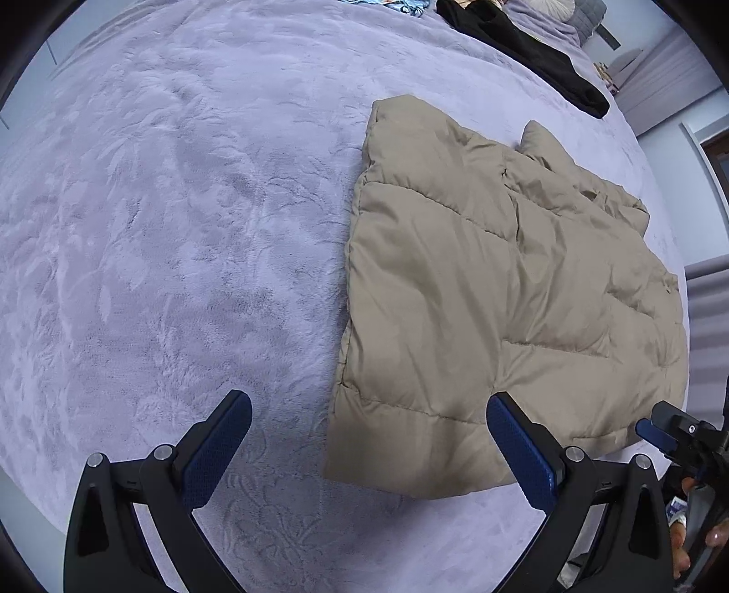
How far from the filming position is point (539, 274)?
178 millimetres

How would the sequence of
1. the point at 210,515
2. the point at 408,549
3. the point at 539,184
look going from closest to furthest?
the point at 210,515, the point at 408,549, the point at 539,184

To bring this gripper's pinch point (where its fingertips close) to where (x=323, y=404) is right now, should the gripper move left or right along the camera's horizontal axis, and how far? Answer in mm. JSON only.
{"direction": "left", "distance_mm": 29}

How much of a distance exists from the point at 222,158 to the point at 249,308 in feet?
0.45

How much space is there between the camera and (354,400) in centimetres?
14.4

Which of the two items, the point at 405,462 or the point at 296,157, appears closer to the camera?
the point at 405,462

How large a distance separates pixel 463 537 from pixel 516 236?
25.9 centimetres

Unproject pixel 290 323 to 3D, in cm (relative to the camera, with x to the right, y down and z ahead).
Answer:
(-5.3, 0.8, 18.8)

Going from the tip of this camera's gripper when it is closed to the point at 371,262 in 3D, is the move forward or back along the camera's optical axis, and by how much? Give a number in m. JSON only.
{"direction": "forward", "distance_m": 0.022}

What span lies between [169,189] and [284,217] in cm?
10.9

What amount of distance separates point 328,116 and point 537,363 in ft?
0.95

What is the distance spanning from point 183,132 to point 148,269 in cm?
14.2

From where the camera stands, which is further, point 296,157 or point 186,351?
point 296,157

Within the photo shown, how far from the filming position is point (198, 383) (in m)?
0.16

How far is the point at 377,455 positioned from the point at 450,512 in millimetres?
118

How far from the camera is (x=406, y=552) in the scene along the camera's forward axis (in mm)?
169

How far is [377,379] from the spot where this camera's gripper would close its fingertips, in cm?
1.5

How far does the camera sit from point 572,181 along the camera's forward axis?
25.0cm

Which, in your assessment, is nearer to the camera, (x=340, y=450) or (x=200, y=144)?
(x=340, y=450)

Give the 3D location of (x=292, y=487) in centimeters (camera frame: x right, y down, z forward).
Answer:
(-5.1, 12.1, 16.3)

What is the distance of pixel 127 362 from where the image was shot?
146mm

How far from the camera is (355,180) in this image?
0.22 metres

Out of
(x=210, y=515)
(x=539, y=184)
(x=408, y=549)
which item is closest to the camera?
(x=210, y=515)

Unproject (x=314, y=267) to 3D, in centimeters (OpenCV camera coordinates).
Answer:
(-3.8, -3.2, 20.1)

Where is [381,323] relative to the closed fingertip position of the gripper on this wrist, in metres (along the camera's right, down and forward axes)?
(0.008, -0.029, 0.018)

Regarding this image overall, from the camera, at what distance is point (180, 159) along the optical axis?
182 mm

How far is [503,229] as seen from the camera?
0.588ft
